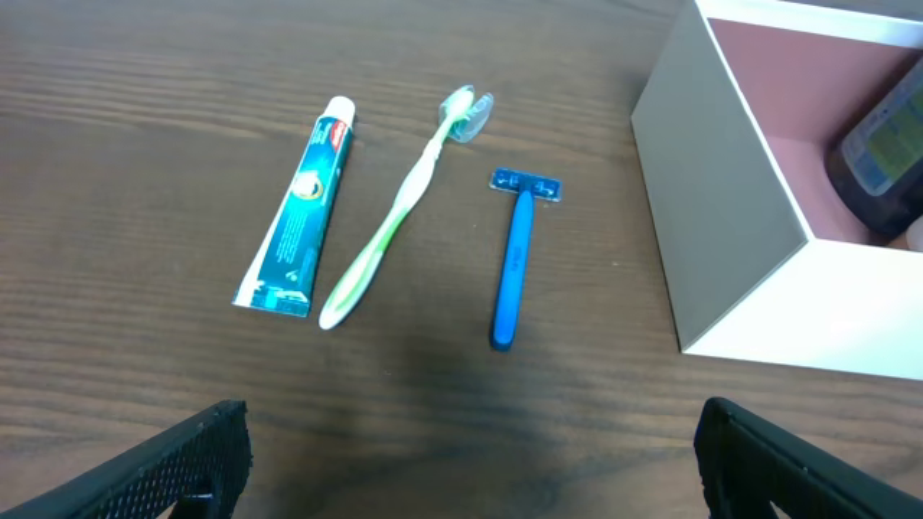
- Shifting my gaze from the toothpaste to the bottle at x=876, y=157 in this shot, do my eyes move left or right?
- right
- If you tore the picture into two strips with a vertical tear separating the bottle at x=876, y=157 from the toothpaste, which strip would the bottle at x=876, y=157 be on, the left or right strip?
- right
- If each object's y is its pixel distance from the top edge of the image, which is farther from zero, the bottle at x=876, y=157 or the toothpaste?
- the toothpaste
